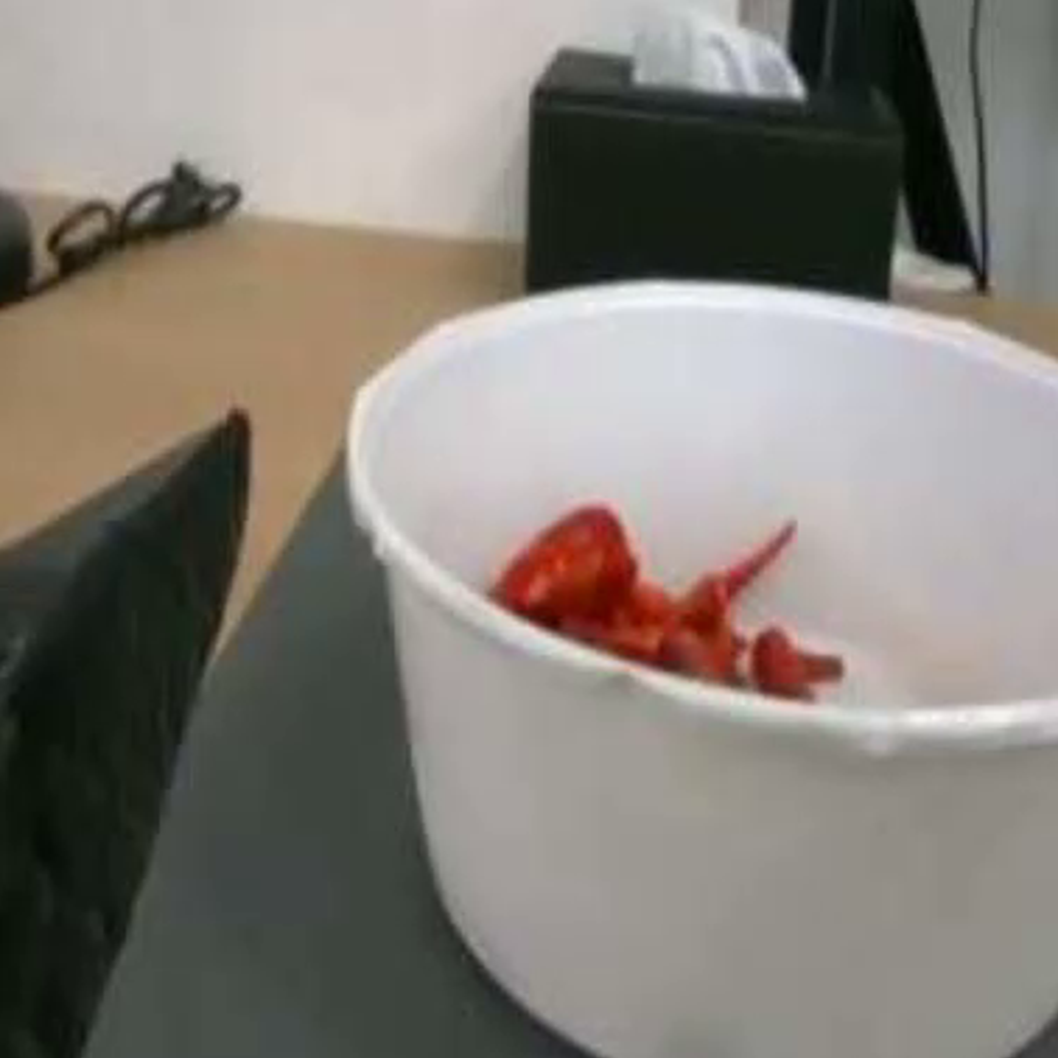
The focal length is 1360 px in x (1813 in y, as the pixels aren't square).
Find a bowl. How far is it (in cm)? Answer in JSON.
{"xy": [827, 908], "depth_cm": 27.2}
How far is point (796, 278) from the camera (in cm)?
72.2
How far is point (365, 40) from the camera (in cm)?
82.1
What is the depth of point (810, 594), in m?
0.456
